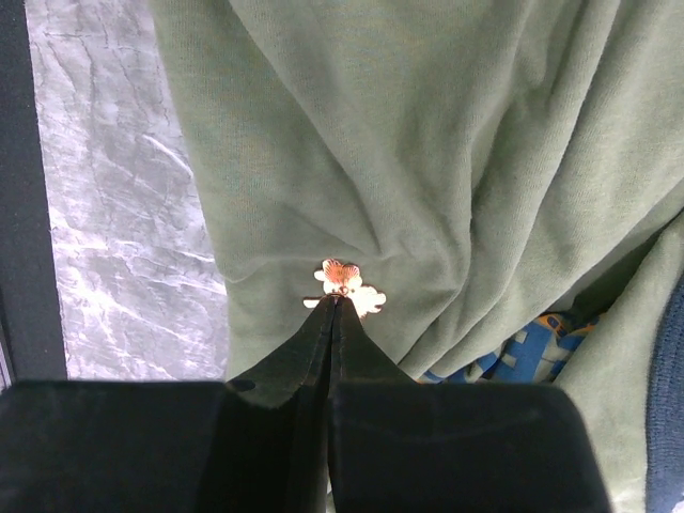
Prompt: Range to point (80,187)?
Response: The picture puts point (80,187) at a depth of 135 mm.

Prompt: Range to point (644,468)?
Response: The picture puts point (644,468) at a depth of 149 mm.

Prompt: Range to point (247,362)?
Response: The picture puts point (247,362) at a depth of 171 mm.

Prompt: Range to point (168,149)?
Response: The picture puts point (168,149) at a depth of 129 mm.

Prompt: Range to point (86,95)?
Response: The picture puts point (86,95) at a depth of 119 mm.

